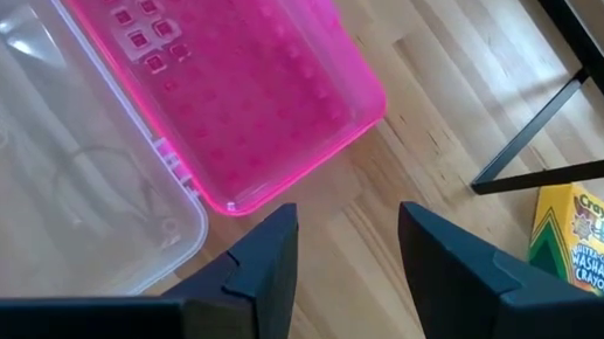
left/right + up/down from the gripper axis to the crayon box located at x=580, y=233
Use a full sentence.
The alignment correction needed for the crayon box located at x=580, y=233 in the tool frame is 194mm to the right and 106mm down.
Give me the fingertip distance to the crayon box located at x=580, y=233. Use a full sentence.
The straight-line distance between the gripper tips and the crayon box is 273mm.
